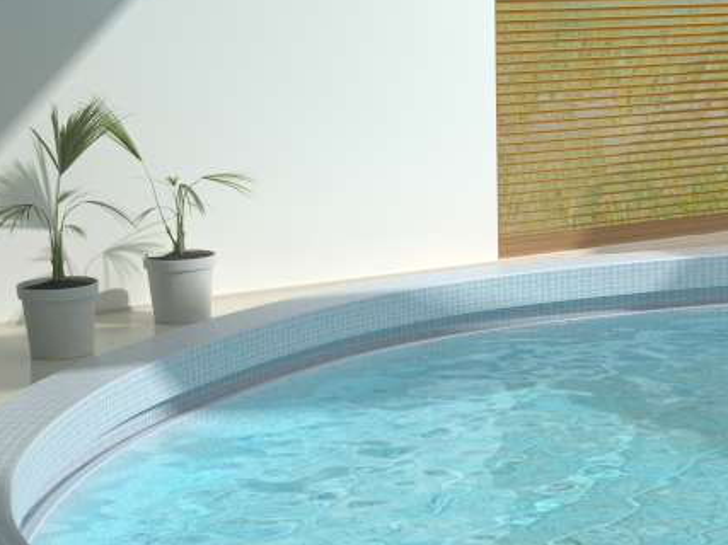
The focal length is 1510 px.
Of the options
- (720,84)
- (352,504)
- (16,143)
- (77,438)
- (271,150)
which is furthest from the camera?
(720,84)

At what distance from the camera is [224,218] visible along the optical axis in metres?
9.14

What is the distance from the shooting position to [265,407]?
298 inches

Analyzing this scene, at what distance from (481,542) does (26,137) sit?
4.14 meters

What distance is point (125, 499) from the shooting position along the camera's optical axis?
618cm

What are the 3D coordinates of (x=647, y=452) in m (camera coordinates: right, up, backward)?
(1.24, -0.79, -6.61)

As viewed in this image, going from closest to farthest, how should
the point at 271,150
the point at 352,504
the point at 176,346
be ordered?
the point at 352,504 < the point at 176,346 < the point at 271,150

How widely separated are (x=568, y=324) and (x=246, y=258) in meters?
2.03

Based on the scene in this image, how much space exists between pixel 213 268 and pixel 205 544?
3690 mm

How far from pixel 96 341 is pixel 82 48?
1.72 meters

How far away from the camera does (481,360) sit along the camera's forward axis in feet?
27.8

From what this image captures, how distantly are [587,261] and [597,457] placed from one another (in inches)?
127

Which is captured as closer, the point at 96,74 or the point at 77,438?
the point at 77,438

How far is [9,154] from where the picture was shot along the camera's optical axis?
846 centimetres

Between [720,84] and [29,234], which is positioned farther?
[720,84]

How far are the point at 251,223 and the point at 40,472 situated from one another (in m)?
3.53

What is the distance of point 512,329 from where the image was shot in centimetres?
927

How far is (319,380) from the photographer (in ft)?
26.6

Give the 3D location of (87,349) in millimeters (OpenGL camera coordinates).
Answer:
(-1410, -397, -7721)

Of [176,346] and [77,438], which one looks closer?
[77,438]

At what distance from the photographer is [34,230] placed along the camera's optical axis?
28.1 feet

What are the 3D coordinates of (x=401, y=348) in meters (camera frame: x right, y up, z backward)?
(0.22, -0.45, -8.85)

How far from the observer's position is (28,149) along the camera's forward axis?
850 centimetres
